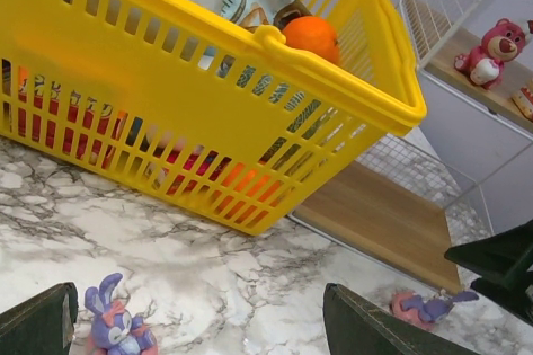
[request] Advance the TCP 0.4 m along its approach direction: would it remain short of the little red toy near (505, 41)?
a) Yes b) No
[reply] b
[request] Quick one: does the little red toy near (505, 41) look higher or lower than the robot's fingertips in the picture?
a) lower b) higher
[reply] b
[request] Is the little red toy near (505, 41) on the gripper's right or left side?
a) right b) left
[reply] a
